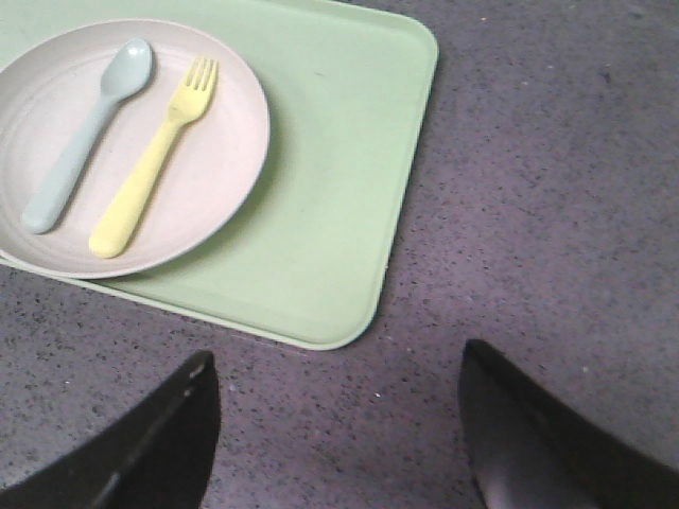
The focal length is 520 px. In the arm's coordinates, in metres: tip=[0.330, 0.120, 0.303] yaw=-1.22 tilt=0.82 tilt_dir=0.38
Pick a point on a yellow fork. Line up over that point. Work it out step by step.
Yellow fork: at (109, 239)
Going straight down, the gripper lands at: (363, 456)
Error right in the image ~ -0.150 m
Error up in the image ~ 0.124 m
Image right, in the arm's axes = (cos(yaw), sin(yaw)) = (cos(-1.22), sin(-1.22)) = (0.344, -0.939)
Image up, in the arm's axes = (-sin(yaw), cos(yaw)) = (0.939, 0.344)
Move = error right * image right + error up * image up = -0.150 * (0.344, -0.939) + 0.124 * (0.939, 0.344) = (0.065, 0.184) m
Target = tip + move = (0.330, 0.120) + (0.065, 0.184) = (0.395, 0.304) m
Length of the move = sqrt(0.065**2 + 0.184**2) = 0.195 m
Lined up before the move (within 0.02 m)? 0.195 >= 0.02, so no
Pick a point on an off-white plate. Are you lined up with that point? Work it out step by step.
Off-white plate: at (50, 84)
Going straight down, the gripper lands at: (363, 456)
Error right in the image ~ -0.214 m
Error up in the image ~ 0.249 m
Image right, in the arm's axes = (cos(yaw), sin(yaw)) = (cos(-1.22), sin(-1.22)) = (0.344, -0.939)
Image up, in the arm's axes = (-sin(yaw), cos(yaw)) = (0.939, 0.344)
Move = error right * image right + error up * image up = -0.214 * (0.344, -0.939) + 0.249 * (0.939, 0.344) = (0.160, 0.287) m
Target = tip + move = (0.330, 0.120) + (0.160, 0.287) = (0.490, 0.407) m
Length of the move = sqrt(0.160**2 + 0.287**2) = 0.329 m
Lined up (within 0.02 m)? 0.329 >= 0.02, so no
